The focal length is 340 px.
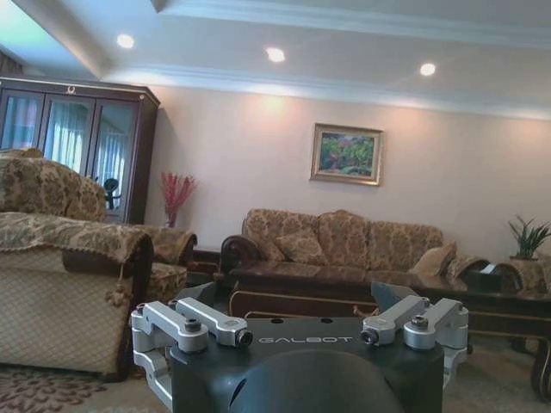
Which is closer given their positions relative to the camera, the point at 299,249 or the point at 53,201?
the point at 53,201

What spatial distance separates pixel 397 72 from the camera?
3346 millimetres

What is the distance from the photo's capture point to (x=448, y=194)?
359.4 centimetres

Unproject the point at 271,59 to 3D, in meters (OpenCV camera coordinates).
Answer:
(-0.045, -1.508, 3.338)

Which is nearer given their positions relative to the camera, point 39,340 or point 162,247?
point 39,340

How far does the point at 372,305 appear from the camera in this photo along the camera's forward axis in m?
1.568

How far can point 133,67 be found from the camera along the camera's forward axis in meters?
3.666

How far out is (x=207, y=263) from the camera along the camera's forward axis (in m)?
2.734

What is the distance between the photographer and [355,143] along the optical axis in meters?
3.615

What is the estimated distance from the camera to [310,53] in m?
3.151

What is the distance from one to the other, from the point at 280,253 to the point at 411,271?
4.044ft

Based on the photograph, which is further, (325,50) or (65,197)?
(325,50)

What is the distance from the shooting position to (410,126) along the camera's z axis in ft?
11.986

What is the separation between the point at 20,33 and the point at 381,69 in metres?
3.272

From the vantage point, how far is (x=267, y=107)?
3651 mm

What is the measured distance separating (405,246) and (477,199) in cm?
110.1

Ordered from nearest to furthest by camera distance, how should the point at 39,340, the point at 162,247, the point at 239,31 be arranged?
the point at 39,340
the point at 162,247
the point at 239,31

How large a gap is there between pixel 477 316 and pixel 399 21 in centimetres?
233.6

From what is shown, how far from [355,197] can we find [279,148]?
957 mm

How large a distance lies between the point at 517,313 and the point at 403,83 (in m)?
2.728

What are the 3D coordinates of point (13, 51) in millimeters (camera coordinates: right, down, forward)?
(-2525, -1550, 3230)

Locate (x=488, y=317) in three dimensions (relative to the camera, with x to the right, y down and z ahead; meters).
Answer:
(0.989, 0.493, 1.564)

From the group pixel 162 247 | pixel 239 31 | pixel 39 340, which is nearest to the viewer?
pixel 39 340
